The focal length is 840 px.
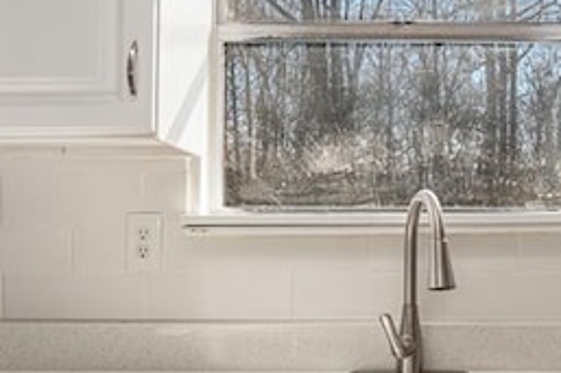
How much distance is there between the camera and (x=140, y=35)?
1411 millimetres

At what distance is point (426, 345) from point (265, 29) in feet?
2.49

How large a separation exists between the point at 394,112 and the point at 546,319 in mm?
549

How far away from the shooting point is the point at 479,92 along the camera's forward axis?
5.89 ft

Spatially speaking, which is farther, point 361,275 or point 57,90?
point 361,275

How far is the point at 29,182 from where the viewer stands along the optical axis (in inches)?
70.8

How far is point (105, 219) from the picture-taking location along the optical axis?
5.82ft

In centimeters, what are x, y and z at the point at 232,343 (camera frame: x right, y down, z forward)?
(-9, 32, 170)

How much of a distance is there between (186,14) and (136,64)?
231 millimetres

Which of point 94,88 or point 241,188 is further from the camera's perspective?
point 241,188

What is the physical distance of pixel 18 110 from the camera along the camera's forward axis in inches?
56.6

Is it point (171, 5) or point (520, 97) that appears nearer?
point (171, 5)

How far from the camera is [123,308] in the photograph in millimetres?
1759

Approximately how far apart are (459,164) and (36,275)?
906mm

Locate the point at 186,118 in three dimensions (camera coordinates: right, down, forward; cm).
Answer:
(-17, -12, 163)

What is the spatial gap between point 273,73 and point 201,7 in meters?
0.23

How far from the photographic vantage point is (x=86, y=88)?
1421 millimetres

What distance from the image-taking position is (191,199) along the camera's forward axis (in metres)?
1.77

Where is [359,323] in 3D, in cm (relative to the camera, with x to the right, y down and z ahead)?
(16, 28, 168)

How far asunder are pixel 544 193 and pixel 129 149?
864 millimetres

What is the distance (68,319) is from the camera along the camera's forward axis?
5.80ft
